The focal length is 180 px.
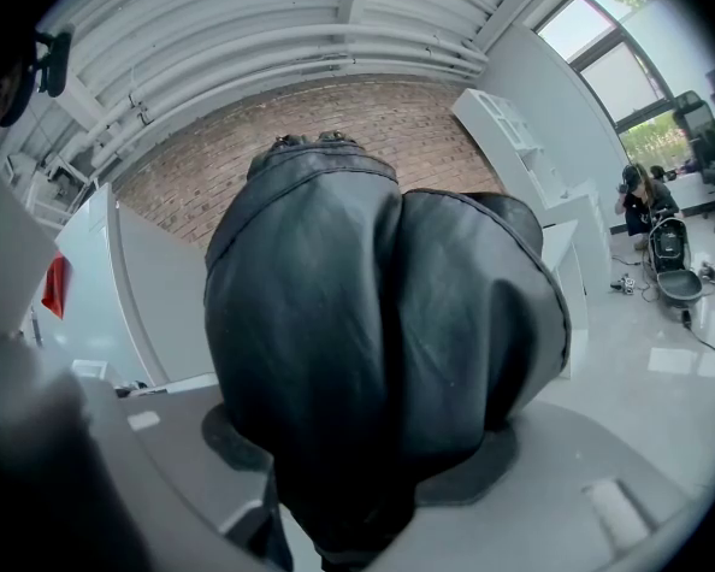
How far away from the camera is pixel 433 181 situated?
41.80 inches

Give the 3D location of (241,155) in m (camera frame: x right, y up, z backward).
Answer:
(-0.675, 0.748, -0.807)

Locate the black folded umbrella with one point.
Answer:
[371,320]

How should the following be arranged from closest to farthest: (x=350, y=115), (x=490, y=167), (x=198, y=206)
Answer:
(x=198, y=206), (x=350, y=115), (x=490, y=167)

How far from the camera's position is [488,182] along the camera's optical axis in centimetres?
119.3

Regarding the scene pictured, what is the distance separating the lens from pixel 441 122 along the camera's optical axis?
1130 mm

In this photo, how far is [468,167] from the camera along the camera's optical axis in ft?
3.777

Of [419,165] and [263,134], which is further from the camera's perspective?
[419,165]

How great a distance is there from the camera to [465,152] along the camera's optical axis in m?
1.160

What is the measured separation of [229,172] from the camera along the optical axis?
79.1 cm

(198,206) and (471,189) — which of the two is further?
(471,189)

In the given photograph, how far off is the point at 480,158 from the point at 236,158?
1864 mm

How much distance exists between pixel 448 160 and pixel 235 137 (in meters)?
1.469

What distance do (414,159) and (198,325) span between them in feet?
4.722

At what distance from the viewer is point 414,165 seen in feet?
3.405

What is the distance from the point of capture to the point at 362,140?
0.970m

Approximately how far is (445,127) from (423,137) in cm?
36.4

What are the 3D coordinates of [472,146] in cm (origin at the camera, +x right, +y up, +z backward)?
(101.1, 122.8, -118.8)
